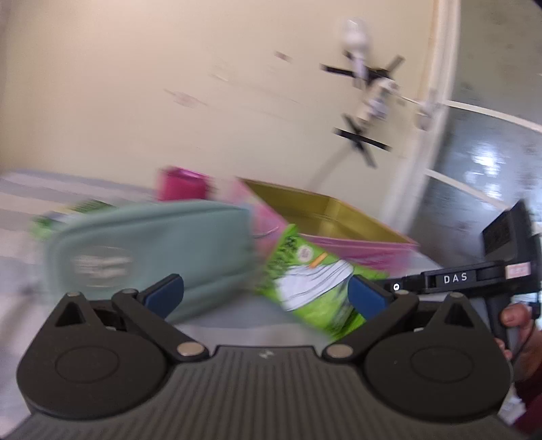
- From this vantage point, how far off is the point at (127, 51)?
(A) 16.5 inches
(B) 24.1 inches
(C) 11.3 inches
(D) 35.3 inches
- A
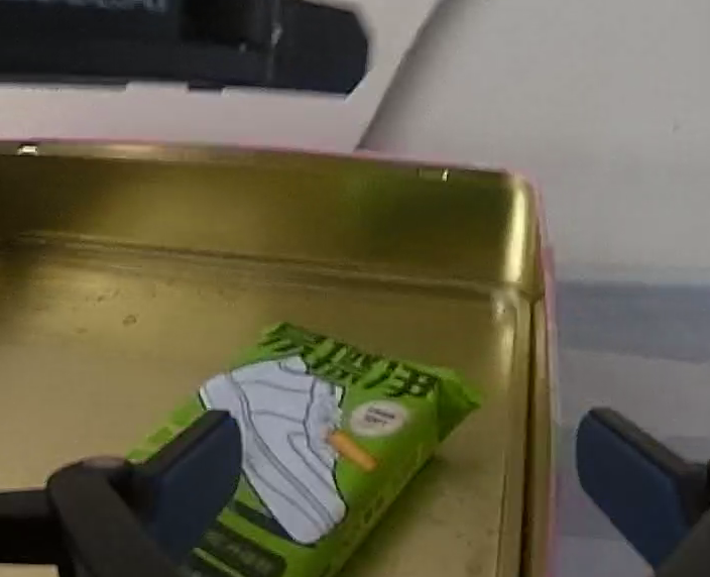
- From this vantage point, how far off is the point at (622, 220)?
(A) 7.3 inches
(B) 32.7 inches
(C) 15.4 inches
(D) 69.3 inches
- C
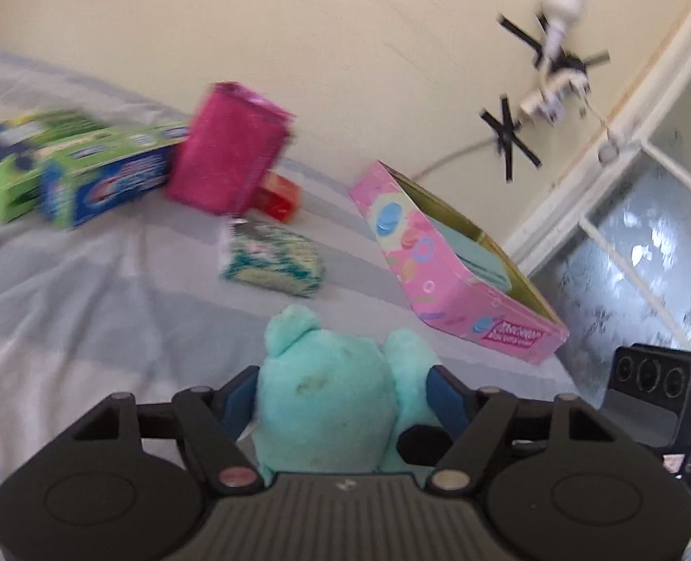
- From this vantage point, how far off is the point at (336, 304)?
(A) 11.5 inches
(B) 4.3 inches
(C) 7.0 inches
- A
